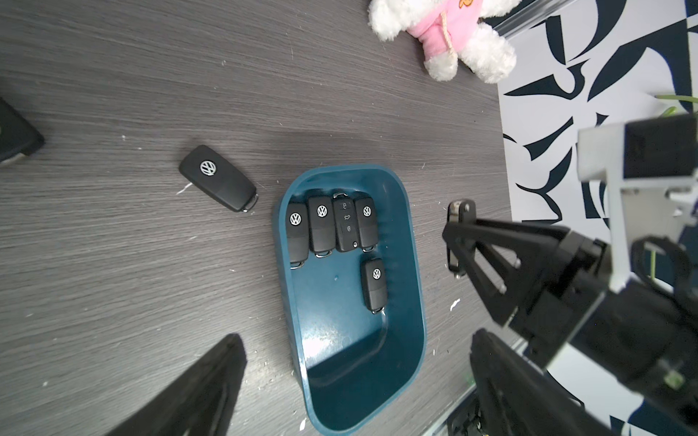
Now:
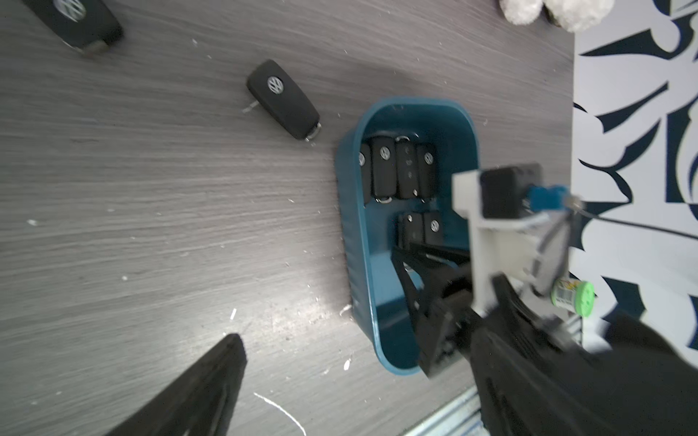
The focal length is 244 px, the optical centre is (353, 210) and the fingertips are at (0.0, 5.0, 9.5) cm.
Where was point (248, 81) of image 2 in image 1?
[181, 167]
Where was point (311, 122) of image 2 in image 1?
[247, 195]
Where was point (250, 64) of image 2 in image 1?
[183, 149]
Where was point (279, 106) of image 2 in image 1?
[213, 186]
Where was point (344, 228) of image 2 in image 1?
[282, 290]
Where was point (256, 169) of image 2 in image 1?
[194, 246]
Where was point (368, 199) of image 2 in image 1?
[307, 256]
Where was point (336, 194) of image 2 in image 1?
[275, 257]
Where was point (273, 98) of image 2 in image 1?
[206, 179]
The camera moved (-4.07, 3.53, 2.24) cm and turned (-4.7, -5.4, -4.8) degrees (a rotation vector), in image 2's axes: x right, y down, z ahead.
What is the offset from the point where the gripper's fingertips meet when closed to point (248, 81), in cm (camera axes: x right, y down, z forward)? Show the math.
In image 1: (181, 167)
Lens distortion: small, but non-square pixels can throw off triangulation
Depth ≈ 20.1 cm
Right of the camera ≈ -8.7 cm
Down from the camera ≈ -10.0 cm
From the fingertips = (right, down, depth) - fingertips = (-8.7, -10.0, 20.1) - (0.0, 5.0, 9.5) = (-8.7, -15.0, 10.6) cm
Is that point where the fingertips would close? no
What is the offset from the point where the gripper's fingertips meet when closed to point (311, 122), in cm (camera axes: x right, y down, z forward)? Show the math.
In image 1: (247, 195)
Lens distortion: small, but non-square pixels can throw off triangulation
Depth ≈ 22.7 cm
Right of the camera ≈ -4.0 cm
Down from the camera ≈ -7.7 cm
From the fingertips = (right, down, depth) - fingertips = (-4.0, -7.7, 22.7) - (0.0, 5.0, 9.5) = (-4.0, -12.7, 13.2) cm
Is that point where the fingertips would close? no
